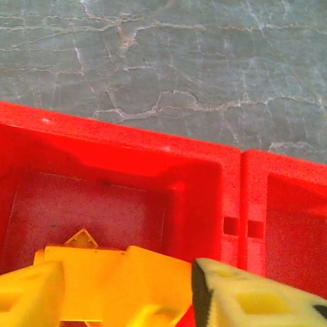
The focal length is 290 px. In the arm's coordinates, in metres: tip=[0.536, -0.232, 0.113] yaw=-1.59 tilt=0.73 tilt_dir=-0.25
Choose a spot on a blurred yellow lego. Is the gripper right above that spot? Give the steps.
Blurred yellow lego: pixel (133, 285)
Going straight down, the gripper lands at: (119, 271)
Offset right in the image: about 0.004 m
Offset up in the image: about -0.005 m
Image right, in the arm's axes = (cos(yaw), sin(yaw)) = (cos(-1.59), sin(-1.59)) = (-0.019, -1.000)
Image up, in the arm's axes = (-sin(yaw), cos(yaw)) = (1.000, -0.019)
Move = offset right * image right + offset up * image up = 0.004 * (-0.019, -1.000) + (-0.005) * (1.000, -0.019) = (-0.005, -0.004) m
Goal = tip + move = (0.536, -0.232) + (-0.005, -0.004) = (0.531, -0.236) m
Length of the move = sqrt((-0.005)^2 + (-0.004)^2) = 0.006 m
Lined up (within 0.02 m)? 0.006 < 0.02, so yes
